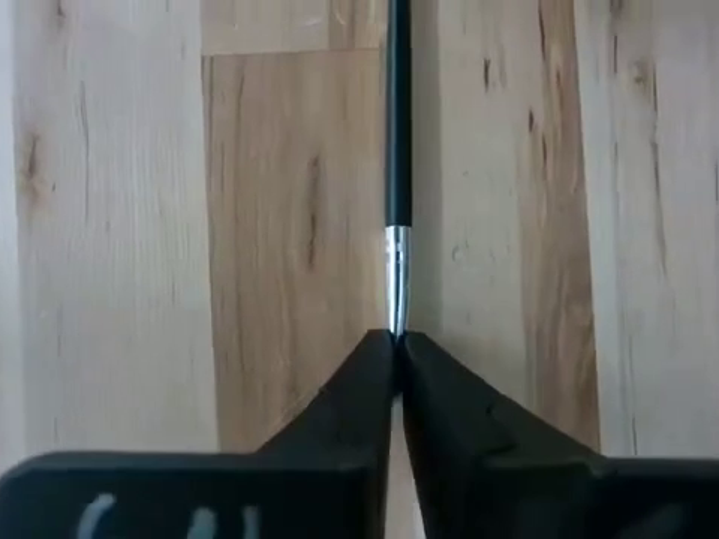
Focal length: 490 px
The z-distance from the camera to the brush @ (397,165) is 11.0 cm.
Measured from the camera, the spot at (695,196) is 11.3 cm away.
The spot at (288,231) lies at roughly 11.1 cm from the camera.
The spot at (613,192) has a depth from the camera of 11.3 cm.
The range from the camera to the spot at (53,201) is 11.0 cm.
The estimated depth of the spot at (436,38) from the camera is 11.3 cm.
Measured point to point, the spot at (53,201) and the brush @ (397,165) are 7.9 cm apart.
